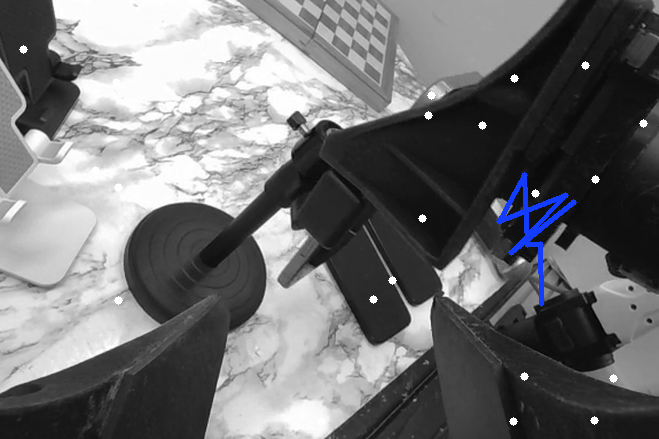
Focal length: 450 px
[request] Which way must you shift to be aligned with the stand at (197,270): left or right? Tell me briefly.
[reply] It's left for the stand at (197,270).
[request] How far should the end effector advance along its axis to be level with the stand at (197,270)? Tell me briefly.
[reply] Around 4.8 in forward.
